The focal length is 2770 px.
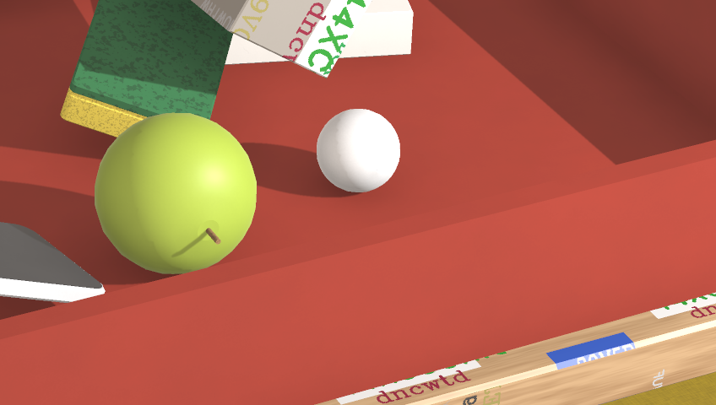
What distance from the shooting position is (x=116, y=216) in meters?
1.221

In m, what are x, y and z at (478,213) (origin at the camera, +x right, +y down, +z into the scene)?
(0.051, 0.004, 1.176)

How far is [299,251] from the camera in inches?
45.05

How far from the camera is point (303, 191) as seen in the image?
1.320m

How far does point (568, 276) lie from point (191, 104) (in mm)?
216

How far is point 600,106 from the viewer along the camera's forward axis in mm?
1402

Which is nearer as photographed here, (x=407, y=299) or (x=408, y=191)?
(x=407, y=299)

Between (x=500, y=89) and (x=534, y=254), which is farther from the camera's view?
(x=500, y=89)

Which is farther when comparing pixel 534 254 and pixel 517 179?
pixel 517 179

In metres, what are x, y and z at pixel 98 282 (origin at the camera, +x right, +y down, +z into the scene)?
(-0.114, 0.035, 1.215)

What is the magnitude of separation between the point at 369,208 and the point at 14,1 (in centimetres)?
26.9

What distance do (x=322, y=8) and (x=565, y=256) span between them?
17.7 centimetres

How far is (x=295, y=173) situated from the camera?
4.377 ft

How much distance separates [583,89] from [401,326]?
27.6 cm

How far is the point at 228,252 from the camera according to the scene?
1.241 metres

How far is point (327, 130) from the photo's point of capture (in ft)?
4.287

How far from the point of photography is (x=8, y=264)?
118.7 centimetres
